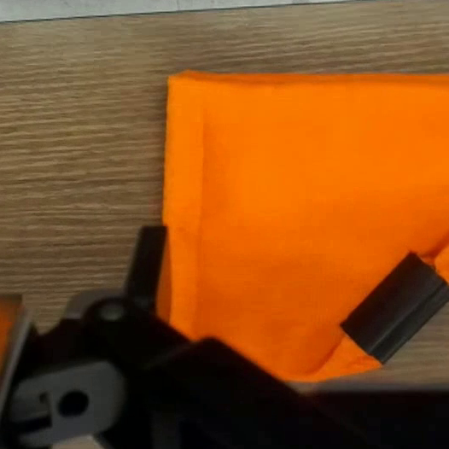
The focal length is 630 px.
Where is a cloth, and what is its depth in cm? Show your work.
Pixel: (327, 164)
Edges: (318, 380), (333, 75)
Size in the image = sqrt((333 - 318)^2 + (380 - 75)^2) = 305 px
Physical size ≈ 15.8 cm
Distance from the camera = focal length * physical size / size in the image = 630 * 15.8 / 305 = 32.6 cm
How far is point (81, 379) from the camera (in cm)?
11.2
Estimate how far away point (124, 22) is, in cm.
29.5
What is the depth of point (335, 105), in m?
0.294
